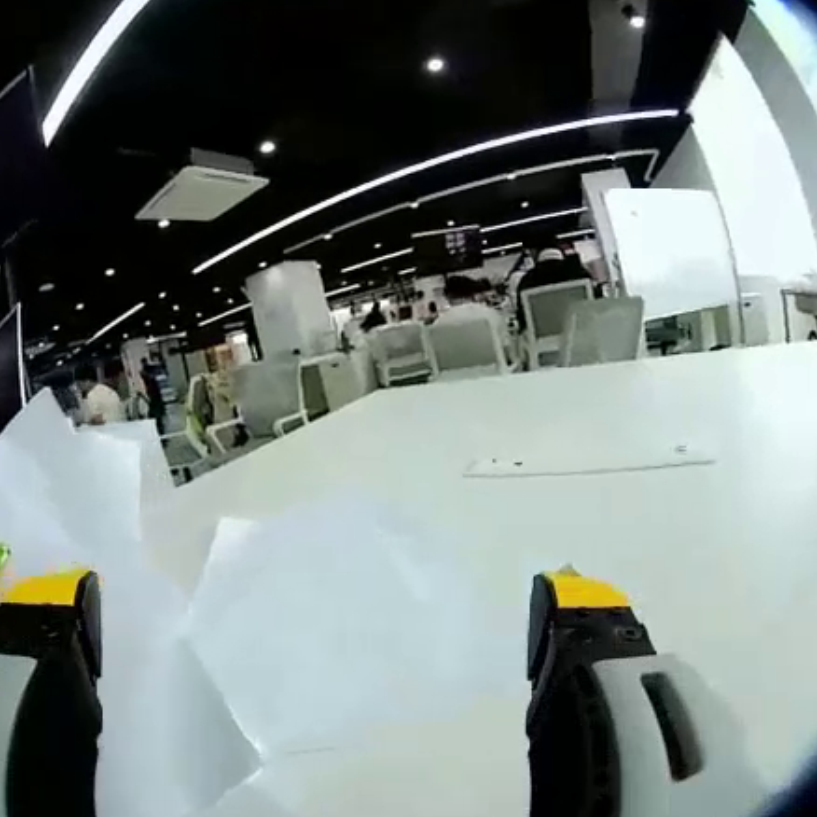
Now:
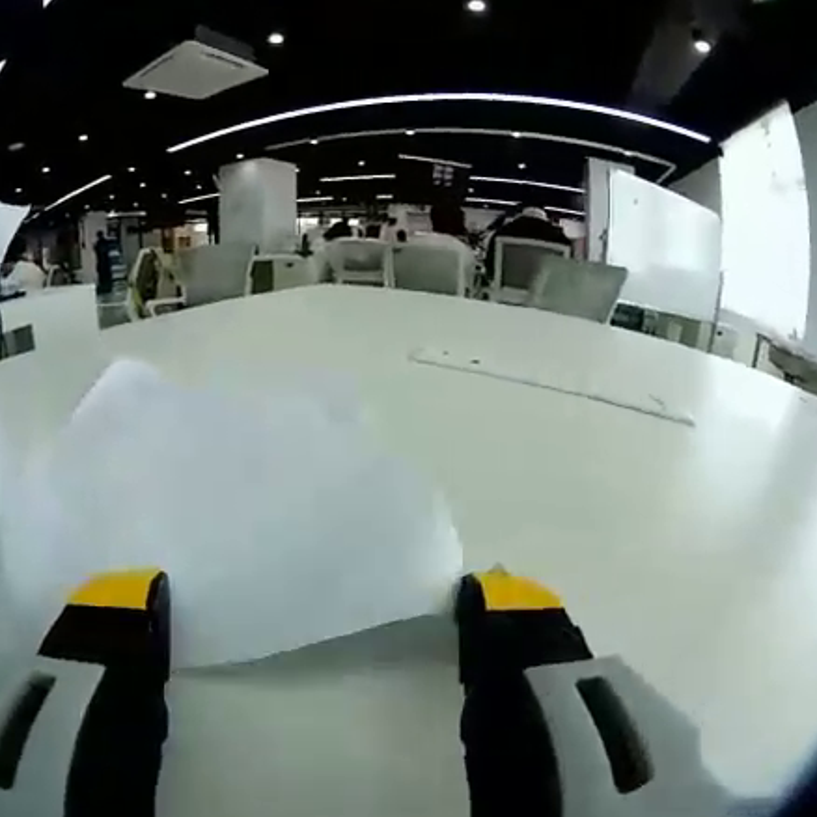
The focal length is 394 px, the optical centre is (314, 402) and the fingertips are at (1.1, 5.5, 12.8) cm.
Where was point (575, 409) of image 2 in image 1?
[610, 485]
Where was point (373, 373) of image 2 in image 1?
[437, 498]
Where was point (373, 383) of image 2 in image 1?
[438, 508]
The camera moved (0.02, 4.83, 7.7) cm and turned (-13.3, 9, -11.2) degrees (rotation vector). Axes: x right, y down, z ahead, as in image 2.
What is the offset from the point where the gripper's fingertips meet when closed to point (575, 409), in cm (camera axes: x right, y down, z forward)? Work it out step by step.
Match in image 1: (610, 485)
Lens distortion: too large to triangulate
Depth by eye ≈ 26.4 cm
Right of the camera ≈ 20.8 cm
Down from the camera ≈ 0.5 cm
From the fingertips = (right, down, depth) − fingertips = (20.8, 0.5, 26.4) − (1.1, 5.5, 12.8) = (19.7, -5.0, 13.6) cm
Would the fingertips close on that exact spot? no
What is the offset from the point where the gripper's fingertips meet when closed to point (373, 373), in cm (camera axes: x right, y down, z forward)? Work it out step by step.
Match in image 1: (437, 498)
Lens distortion: too large to triangulate
Depth by eye ≈ 33.4 cm
Right of the camera = (x − centre x) × depth / focal length = (373 − 314) × 33.4 / 394 = 5.0 cm
Down from the camera = (y − centre y) × depth / focal length = (373 − 402) × 33.4 / 394 = -2.5 cm
From the fingertips = (right, down, depth) − fingertips = (5.0, -2.5, 33.4) − (1.1, 5.5, 12.8) = (3.9, -8.0, 20.6) cm
Would the fingertips close on that exact spot? no
